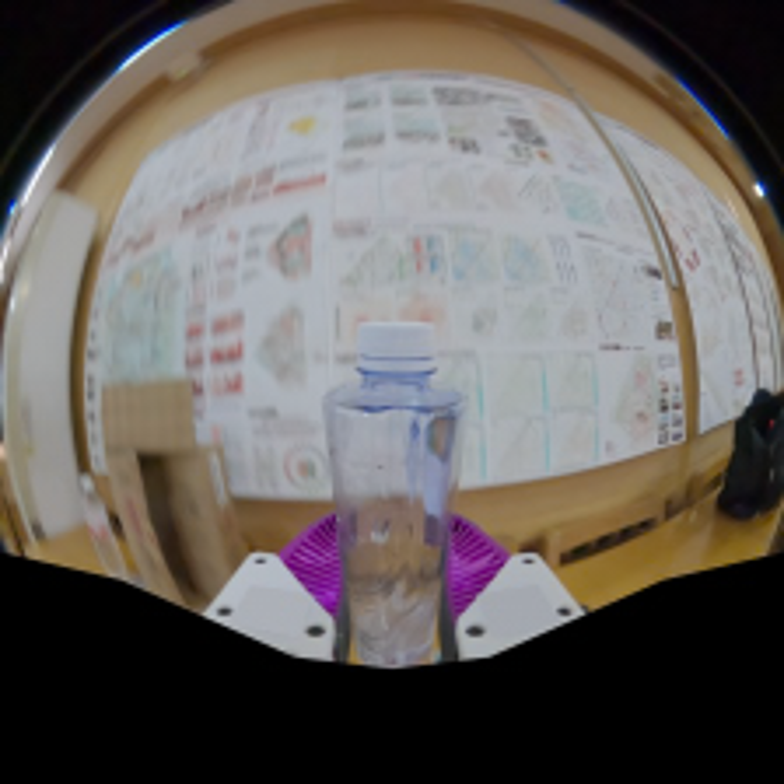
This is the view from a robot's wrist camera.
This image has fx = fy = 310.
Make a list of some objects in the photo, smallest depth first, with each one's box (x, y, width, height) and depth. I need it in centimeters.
1. cardboard box: [102, 382, 146, 230], 37.9 cm
2. poster sheet: [84, 74, 602, 426], 53.6 cm

